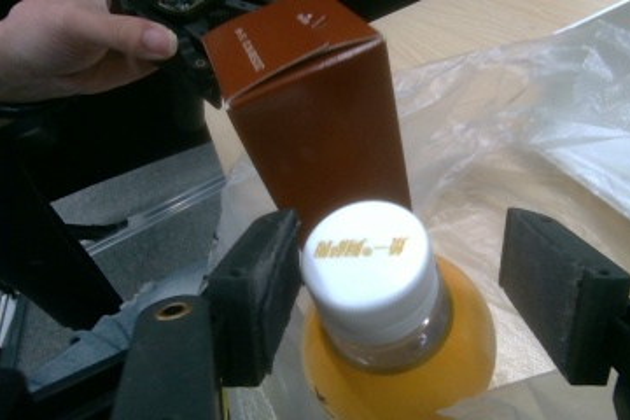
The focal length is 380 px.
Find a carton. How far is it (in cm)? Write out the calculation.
Location: (298, 56)
Opposite edges: (241, 138), (390, 88)
Span in pixels = √((390 - 241)² + (138 - 88)²) = 157 px
Physical span ≈ 4.6 cm
Distance from the camera = focal length · physical span / span in pixels = 380 · 4.6 / 157 = 11.1 cm
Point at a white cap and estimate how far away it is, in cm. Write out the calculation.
Location: (371, 279)
Opposite edges: (348, 205), (393, 340)
Span in pixels = √((393 - 348)² + (340 - 205)²) = 142 px
Physical span ≈ 2.8 cm
Distance from the camera = focal length · physical span / span in pixels = 380 · 2.8 / 142 = 7.5 cm
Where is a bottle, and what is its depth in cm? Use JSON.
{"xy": [399, 342], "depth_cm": 8.3}
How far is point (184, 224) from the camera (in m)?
1.308
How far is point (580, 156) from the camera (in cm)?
25.6
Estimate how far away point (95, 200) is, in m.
1.500
